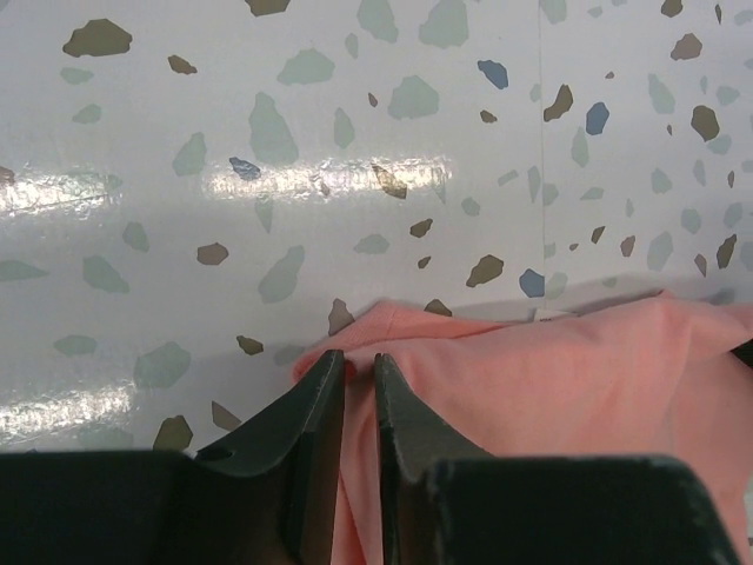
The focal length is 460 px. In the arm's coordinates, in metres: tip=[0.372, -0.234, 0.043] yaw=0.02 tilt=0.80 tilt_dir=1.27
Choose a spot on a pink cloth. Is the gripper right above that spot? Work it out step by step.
Pink cloth: pixel (639, 377)
Going straight down, the gripper lands at: (338, 343)
Error right in the image ≈ 0.121 m
Error up in the image ≈ -0.016 m
Image right, in the arm's axes = (cos(yaw), sin(yaw)) = (cos(0.02), sin(0.02)) = (1.000, 0.020)
Image up, in the arm's axes = (-sin(yaw), cos(yaw)) = (-0.020, 1.000)
Move = error right × image right + error up × image up = 0.121 × (1.000, 0.020) + (-0.016) × (-0.020, 1.000) = (0.121, -0.014) m
Target = tip + move = (0.372, -0.234) + (0.121, -0.014) = (0.493, -0.248) m
Length of the move = √(0.121² + (-0.014)²) = 0.122 m
Lined up (within 0.02 m)? 0.122 ≥ 0.02, so no
